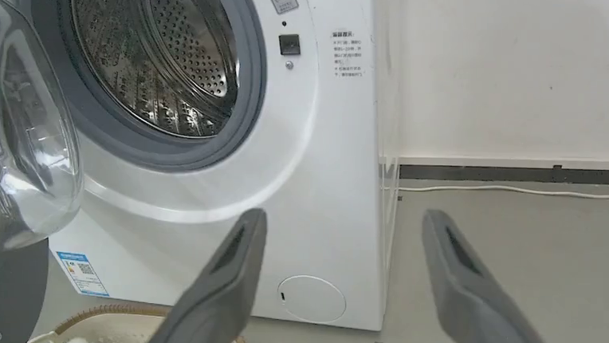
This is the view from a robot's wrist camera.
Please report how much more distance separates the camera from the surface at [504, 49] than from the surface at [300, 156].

About 361 millimetres

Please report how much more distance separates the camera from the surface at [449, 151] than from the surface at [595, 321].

About 399 millimetres

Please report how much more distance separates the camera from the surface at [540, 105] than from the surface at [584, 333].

About 300 millimetres

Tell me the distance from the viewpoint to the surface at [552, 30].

About 815 millimetres

